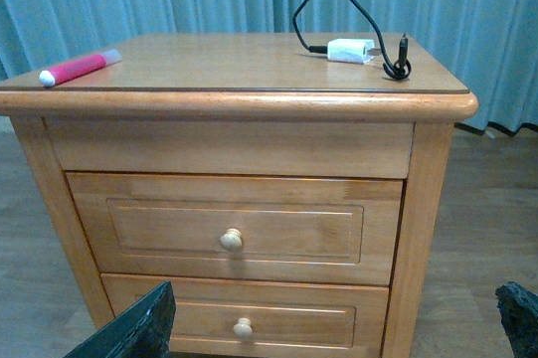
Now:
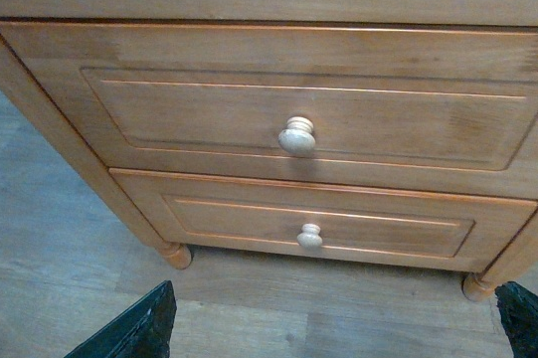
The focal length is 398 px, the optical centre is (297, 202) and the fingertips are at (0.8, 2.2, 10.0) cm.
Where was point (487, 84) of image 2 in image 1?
[330, 206]
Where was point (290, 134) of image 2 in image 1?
[226, 236]
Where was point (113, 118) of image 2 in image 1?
[117, 232]
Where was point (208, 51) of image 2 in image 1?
[182, 189]
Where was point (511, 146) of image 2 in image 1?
[356, 245]
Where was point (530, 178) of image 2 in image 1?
[375, 268]
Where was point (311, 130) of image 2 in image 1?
[239, 236]
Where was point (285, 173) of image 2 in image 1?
[225, 272]
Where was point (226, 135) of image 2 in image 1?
[188, 243]
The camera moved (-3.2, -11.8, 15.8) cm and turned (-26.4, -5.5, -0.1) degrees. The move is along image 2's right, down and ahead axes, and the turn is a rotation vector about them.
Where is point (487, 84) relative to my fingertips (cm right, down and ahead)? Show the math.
Same point in image 1: (330, 206)
Lens distortion: small
Corrected for the turn = (330, 206) rotated by (26.4, 5.5, 0.1) degrees = (376, 8)
Shift in x = 376 - 487 = -111 px
Pixels from centre = 376 - 297 = 79 px
Depth = (focal length * move right - pixels from centre * move ahead) / shift = (398 * (-3.2) - 79 * 15.8) / (-111) = (-1273.6 - 1248.2) / (-111) = -2521.8 / (-111) = 22.7 cm
Right of the camera ≈ 11.0 cm
Down from the camera ≈ -6.9 cm
From the fingertips = (right, down, depth) - fingertips = (11.0, -6.9, 22.7) - (0.8, 2.2, 10.0) = (10.2, -9.1, 12.7) cm
Between the fingers? no
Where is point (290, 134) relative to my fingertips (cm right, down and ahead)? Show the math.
Same point in image 1: (226, 236)
Lens distortion: small
Corrected for the turn = (226, 236) rotated by (26.4, 5.5, 0.1) degrees = (262, 46)
Shift in y = 46 - 134 = -88 px
Pixels from centre = 46 - 202 = -156 px
Depth = (focal length * move down - pixels from centre * move ahead) / shift = (398 * (-11.8) - (-156) * 15.8) / (-88) = (-4696.4 - (-2464.8)) / (-88) = -2231.6 / (-88) = 25.4 cm
Right of the camera = (x - centre x) * depth / focal length = (290 - 297) * 25.4 / 398 = -0.4 cm
Down from the camera = (y - centre y) * depth / focal length = (134 - 202) * 25.4 / 398 = -4.3 cm
From the fingertips = (right, down, depth) - fingertips = (-0.4, -4.3, 25.4) - (0.8, 2.2, 10.0) = (-1.2, -6.5, 15.4) cm
Between the fingers? no
